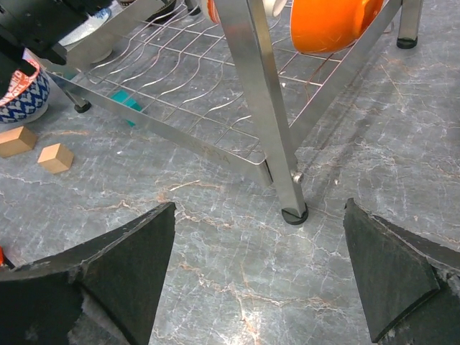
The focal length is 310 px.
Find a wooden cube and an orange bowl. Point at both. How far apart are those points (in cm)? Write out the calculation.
Wooden cube: pixel (11, 143), depth ~ 42.4 cm
Orange bowl: pixel (330, 23), depth ~ 27.9 cm
Gap across the image ~ 41.8 cm
Depth gap = 42.4 - 27.9 = 14.5 cm
Total distance = sqrt(gap across the image**2 + depth gap**2) = sqrt(41.8**2 + 14.5**2) = 44.2 cm
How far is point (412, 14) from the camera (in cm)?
34.2
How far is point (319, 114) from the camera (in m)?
0.261
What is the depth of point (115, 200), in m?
0.341
